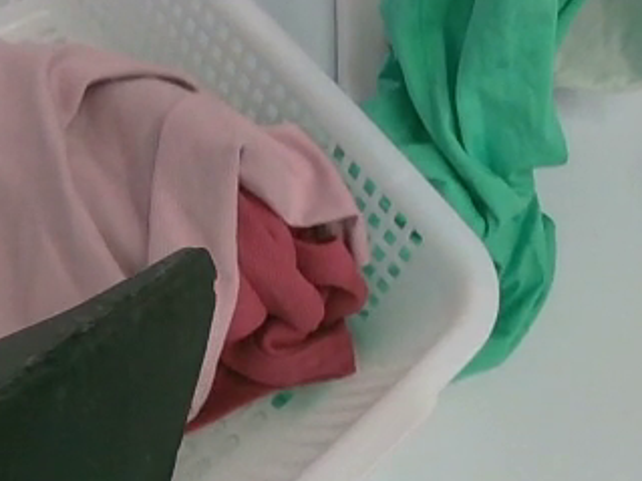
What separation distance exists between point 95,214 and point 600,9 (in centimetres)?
33.5

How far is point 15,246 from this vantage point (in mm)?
338

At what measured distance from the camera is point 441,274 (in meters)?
0.336

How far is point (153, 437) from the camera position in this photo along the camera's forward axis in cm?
12.8

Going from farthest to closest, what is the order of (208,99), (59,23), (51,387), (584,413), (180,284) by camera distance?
(59,23), (584,413), (208,99), (180,284), (51,387)

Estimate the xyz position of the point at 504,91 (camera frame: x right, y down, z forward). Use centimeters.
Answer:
(8.6, -7.0, 35.8)

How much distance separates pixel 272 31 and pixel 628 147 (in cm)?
26.9

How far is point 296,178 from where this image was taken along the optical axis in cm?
34.9

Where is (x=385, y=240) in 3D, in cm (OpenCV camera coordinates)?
(3.0, 0.0, 35.9)

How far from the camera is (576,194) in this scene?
0.478m

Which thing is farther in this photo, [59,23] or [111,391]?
[59,23]

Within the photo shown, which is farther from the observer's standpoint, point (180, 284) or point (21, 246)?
point (21, 246)

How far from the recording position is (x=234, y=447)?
383 mm

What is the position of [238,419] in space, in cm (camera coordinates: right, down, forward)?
(-3.7, 8.3, 38.9)

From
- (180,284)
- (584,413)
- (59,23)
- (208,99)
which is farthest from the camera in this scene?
(59,23)

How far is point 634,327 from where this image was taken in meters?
0.443

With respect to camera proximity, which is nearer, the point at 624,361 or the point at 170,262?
the point at 170,262

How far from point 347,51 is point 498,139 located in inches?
5.70

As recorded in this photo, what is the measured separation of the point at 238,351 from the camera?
36.8 centimetres

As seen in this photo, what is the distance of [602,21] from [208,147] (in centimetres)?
29.9

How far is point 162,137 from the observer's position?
0.317 m

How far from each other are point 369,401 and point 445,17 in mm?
177

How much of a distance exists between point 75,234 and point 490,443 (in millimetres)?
225
